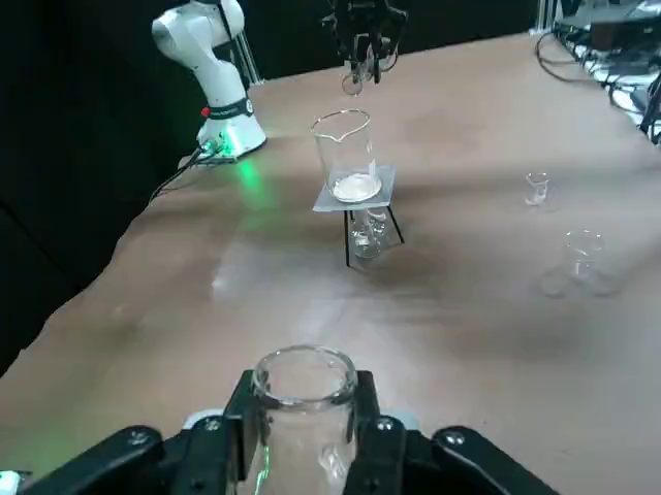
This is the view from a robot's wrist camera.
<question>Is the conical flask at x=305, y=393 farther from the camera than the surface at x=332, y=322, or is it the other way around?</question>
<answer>surface at x=332, y=322</answer>
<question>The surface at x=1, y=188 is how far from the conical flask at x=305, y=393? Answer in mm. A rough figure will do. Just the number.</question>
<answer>924</answer>
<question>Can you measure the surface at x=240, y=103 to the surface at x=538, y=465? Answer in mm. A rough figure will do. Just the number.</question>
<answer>1070</answer>
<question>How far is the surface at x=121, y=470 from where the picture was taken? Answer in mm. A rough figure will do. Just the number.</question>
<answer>92</answer>
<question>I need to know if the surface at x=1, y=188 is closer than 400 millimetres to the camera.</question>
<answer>No</answer>
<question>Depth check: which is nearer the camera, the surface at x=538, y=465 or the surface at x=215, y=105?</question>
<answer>surface at x=538, y=465</answer>
